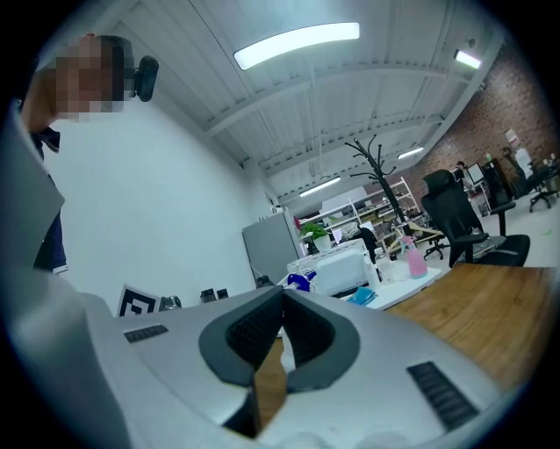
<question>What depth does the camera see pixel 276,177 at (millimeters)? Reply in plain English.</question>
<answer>The depth of pixel 276,177 is 3058 millimeters.</answer>
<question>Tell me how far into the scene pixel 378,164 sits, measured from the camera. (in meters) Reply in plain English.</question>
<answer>Pixel 378,164 appears at a camera distance of 0.767 meters.</answer>
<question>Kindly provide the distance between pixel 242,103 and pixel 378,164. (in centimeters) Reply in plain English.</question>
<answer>As the crow flies, pixel 242,103 to pixel 378,164 is 159.9 centimeters.</answer>
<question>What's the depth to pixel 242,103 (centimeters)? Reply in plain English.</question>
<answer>The z-distance from the camera to pixel 242,103 is 121.2 centimeters.</answer>
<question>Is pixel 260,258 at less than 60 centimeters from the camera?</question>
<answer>no</answer>
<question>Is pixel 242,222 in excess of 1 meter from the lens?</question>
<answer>yes</answer>
